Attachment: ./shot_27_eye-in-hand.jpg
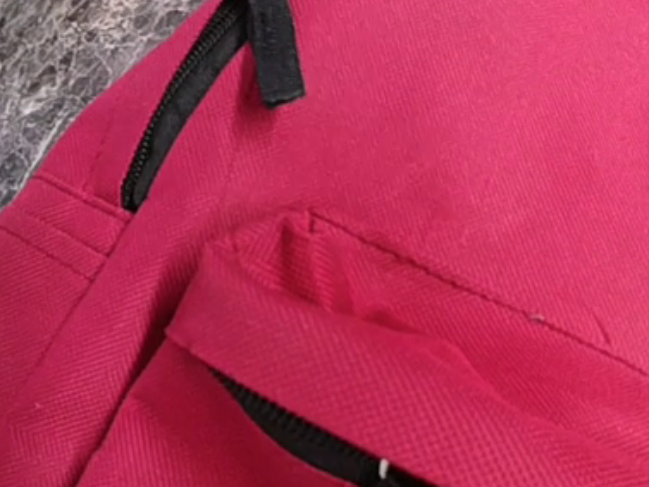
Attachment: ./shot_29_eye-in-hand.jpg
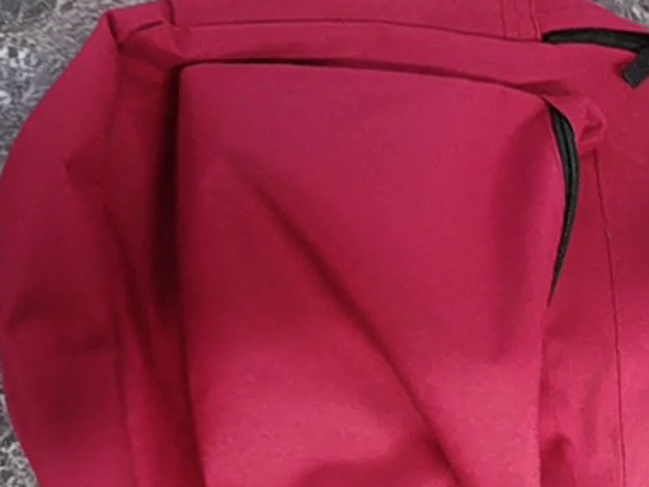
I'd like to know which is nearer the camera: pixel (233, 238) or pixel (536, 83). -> Pixel (233, 238)
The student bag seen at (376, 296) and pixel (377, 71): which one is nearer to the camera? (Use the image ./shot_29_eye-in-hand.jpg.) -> The student bag seen at (376, 296)
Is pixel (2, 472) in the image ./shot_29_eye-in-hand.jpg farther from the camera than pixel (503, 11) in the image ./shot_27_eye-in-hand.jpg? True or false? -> True
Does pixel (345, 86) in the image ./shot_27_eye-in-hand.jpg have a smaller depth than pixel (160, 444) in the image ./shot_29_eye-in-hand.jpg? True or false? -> True
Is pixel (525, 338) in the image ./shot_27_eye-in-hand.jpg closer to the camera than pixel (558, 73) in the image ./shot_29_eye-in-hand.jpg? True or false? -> True
